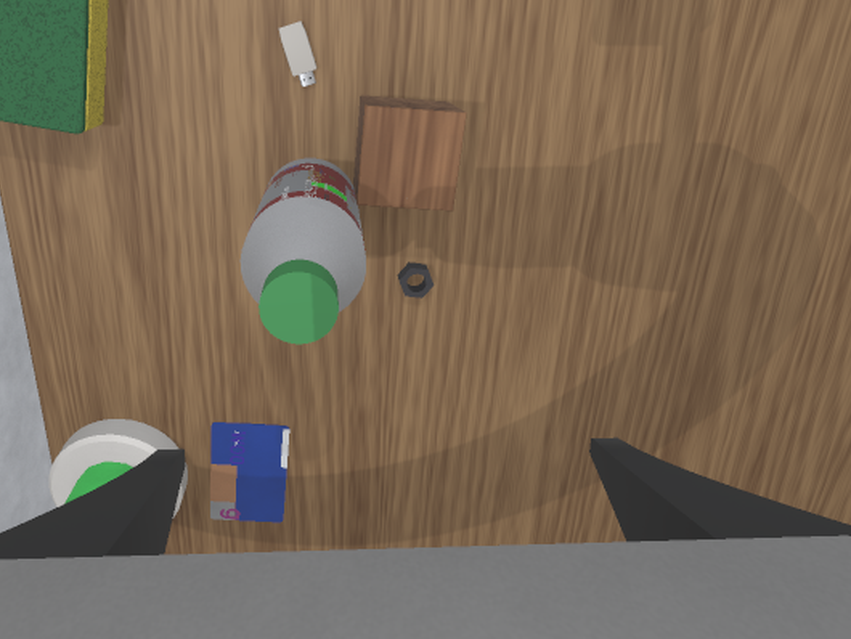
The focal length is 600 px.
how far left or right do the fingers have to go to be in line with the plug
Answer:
Best guess: 32 millimeters left.
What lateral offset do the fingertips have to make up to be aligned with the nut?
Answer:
About 40 millimeters right, I think.
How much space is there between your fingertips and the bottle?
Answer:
Distance is 114 millimeters.
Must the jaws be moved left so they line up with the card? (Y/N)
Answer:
Y.
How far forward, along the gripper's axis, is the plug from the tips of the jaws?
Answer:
The plug is 228 millimeters ahead.
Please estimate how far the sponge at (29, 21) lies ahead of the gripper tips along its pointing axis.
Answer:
Roughly 198 millimeters ahead of the tips.
